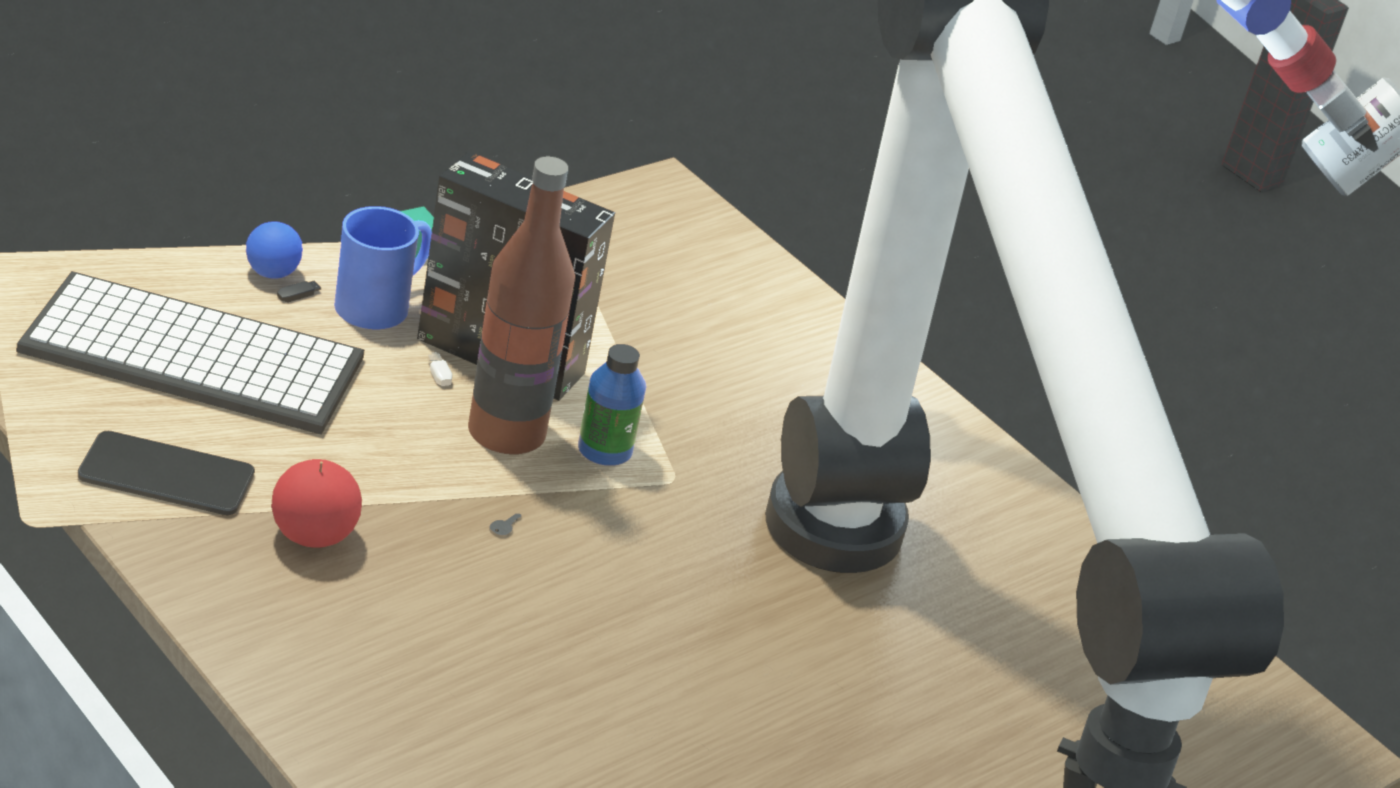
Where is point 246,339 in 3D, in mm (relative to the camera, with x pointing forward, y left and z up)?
(2423, 437, 52)

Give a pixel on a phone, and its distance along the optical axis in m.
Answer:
(166, 472), 2.262 m

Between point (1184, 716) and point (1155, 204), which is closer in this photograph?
point (1184, 716)

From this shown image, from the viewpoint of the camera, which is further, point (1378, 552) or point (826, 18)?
point (826, 18)

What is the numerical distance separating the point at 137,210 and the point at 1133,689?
271.7cm

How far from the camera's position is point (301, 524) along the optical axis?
218.8 centimetres

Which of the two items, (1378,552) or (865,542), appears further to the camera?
(1378,552)

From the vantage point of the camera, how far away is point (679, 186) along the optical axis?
281.2 centimetres

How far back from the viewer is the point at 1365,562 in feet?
13.028

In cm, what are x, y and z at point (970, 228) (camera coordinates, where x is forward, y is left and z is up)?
(455.3, -49.0, 30.0)

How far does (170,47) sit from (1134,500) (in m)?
3.135

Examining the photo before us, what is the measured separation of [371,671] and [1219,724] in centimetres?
75.8

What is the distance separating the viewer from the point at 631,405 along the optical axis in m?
2.357

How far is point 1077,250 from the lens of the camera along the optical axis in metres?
1.892

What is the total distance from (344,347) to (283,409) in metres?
0.115

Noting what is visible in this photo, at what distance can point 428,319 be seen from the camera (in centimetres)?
248.0

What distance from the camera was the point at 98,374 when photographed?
7.768ft

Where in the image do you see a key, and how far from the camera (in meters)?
[503, 526], 2.294 meters

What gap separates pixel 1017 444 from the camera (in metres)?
2.539
